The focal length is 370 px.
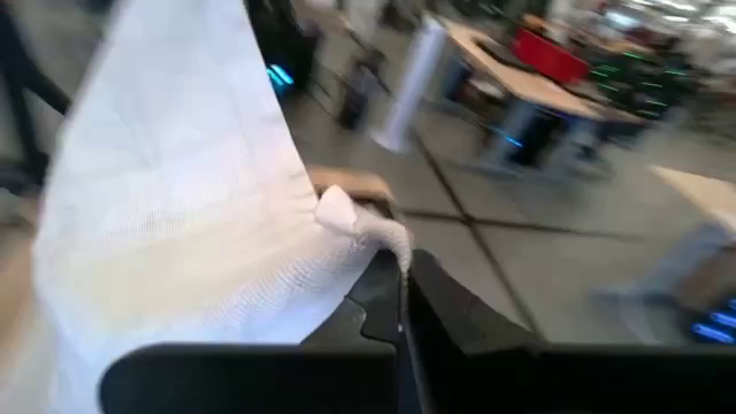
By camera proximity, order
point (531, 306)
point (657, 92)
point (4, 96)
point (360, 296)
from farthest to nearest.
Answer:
point (657, 92)
point (531, 306)
point (4, 96)
point (360, 296)

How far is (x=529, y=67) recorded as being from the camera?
3036 mm

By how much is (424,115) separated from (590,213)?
1.67m

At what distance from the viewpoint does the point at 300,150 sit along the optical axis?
2.33 metres

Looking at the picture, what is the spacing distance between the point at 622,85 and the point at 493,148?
1.28 metres

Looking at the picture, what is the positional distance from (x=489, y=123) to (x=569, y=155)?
87.2cm

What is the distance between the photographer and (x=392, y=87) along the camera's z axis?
3400mm

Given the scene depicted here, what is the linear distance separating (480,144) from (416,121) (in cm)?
63.2

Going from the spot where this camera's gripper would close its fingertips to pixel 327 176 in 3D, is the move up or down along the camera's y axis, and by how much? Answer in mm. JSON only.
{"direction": "up", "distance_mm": 96}

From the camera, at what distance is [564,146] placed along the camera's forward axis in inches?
126.06

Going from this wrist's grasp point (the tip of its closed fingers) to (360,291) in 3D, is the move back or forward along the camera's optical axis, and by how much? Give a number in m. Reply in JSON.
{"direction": "back", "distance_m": 0.034}

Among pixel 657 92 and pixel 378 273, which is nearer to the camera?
pixel 378 273

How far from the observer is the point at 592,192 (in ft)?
11.20

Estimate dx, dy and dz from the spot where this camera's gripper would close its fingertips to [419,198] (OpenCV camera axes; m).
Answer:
(0.322, -0.072, 2.307)

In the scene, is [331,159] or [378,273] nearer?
[378,273]

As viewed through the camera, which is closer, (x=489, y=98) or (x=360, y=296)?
(x=360, y=296)

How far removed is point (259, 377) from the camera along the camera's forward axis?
0.112ft

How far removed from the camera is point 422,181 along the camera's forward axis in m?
2.60

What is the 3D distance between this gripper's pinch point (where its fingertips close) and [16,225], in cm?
77.0

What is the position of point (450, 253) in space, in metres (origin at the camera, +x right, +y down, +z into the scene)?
(0.465, 0.265, 2.100)

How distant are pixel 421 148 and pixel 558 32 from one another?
1.66 m

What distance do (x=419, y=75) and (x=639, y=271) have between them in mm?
2101

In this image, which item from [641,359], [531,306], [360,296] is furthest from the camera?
[531,306]

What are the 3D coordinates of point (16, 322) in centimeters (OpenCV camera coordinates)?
(-48.0, 15.8, 50.3)

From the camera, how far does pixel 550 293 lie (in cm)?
212.5

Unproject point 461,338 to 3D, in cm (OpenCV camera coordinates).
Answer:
(1.5, 2.2, 6.0)

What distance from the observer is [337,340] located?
0.189 feet
